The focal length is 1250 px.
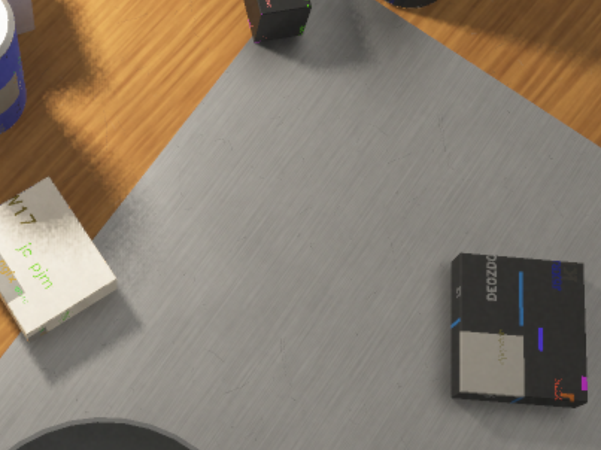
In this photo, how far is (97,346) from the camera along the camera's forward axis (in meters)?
0.84

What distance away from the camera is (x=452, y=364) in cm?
86.9

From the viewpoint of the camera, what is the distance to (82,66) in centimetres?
90.2

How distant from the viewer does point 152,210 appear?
0.88 metres

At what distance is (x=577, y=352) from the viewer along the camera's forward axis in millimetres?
864

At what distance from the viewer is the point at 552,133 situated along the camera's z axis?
938 millimetres
